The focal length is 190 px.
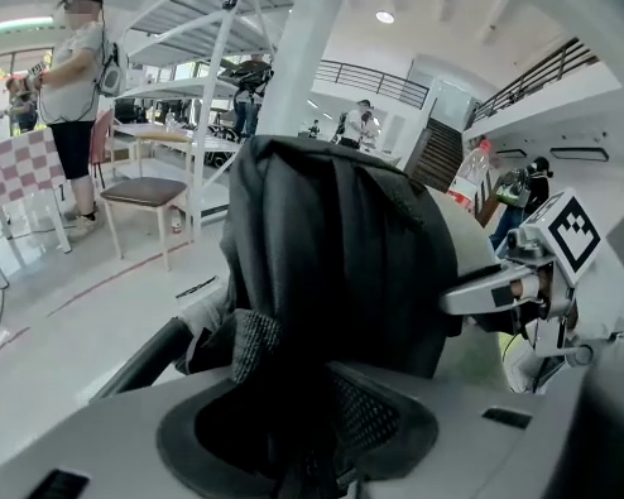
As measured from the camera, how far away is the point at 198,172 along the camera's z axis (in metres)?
1.064

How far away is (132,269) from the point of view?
34.29 inches

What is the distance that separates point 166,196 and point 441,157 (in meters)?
5.313

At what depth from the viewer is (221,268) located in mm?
1189

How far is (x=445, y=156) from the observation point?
3.963 m

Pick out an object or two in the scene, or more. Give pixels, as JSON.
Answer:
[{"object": "bag", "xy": [341, 248]}]

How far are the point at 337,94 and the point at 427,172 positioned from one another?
15.123ft

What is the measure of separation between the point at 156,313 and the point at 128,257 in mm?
501

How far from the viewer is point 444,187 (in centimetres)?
336.6

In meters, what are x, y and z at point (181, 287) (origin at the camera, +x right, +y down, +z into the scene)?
(-0.759, 0.211, 0.950)

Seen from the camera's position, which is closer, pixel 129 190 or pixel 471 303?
pixel 471 303

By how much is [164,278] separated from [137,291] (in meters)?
0.180

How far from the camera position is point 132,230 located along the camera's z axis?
1.094 meters

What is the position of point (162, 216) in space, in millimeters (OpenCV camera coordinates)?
(-725, -175, 775)

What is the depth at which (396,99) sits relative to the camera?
16.953 feet

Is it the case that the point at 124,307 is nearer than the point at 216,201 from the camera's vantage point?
Yes

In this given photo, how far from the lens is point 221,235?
1444 mm
